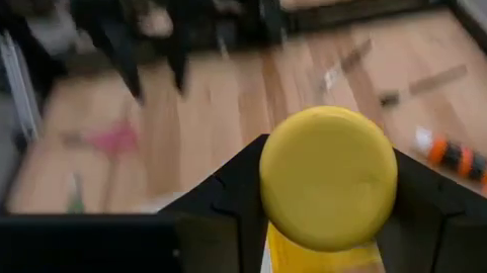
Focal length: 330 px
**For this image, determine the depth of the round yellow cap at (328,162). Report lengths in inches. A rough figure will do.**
About 3 in from the camera.

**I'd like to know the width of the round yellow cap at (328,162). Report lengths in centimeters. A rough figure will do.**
3 cm or so.

